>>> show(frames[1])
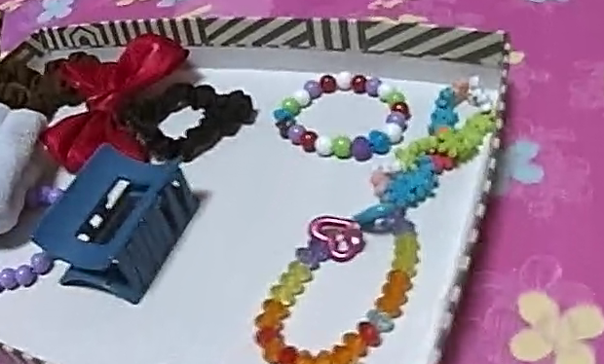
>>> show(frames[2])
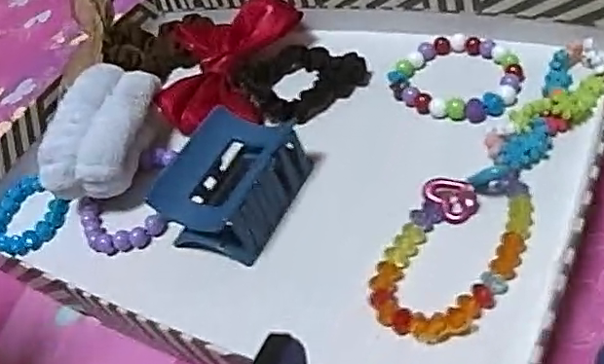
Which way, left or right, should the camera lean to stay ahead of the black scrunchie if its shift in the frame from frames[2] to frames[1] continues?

left

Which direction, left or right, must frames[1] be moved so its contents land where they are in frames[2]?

right

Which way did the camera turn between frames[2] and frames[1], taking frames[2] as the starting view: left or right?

right

